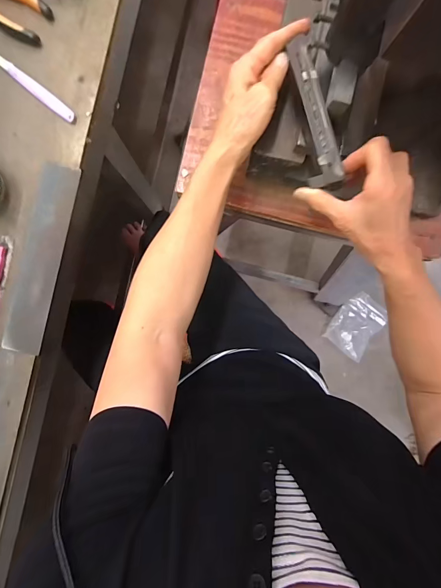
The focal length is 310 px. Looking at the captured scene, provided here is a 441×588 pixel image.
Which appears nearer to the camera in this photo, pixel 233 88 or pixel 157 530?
pixel 157 530

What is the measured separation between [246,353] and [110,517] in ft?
1.154

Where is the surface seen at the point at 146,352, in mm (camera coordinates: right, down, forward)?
(-74, 58, 306)

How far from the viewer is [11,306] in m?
0.399

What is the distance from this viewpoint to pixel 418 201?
0.426 meters

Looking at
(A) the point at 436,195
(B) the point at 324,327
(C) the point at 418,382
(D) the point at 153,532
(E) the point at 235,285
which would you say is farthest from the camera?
(B) the point at 324,327

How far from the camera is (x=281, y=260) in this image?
3.510 feet

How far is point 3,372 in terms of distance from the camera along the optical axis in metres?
0.404

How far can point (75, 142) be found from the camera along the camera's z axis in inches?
15.81

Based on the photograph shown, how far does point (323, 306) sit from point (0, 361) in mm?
955

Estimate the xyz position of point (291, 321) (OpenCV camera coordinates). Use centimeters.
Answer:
(25.7, 10.1, 111.4)

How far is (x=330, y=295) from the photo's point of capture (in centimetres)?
110.5

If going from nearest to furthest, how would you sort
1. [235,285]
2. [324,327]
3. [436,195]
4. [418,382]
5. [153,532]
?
[153,532], [418,382], [436,195], [235,285], [324,327]

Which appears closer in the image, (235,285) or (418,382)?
(418,382)

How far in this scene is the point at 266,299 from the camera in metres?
1.106

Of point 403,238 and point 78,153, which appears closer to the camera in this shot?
point 403,238

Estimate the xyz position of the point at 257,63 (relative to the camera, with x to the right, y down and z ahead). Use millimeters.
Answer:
(37, -228, 304)

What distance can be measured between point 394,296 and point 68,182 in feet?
1.375

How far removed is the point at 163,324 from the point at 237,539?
0.196 m

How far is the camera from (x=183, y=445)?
0.262m

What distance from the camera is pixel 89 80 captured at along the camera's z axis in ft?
1.302

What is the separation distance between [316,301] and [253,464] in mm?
916

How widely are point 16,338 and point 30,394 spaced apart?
0.081m
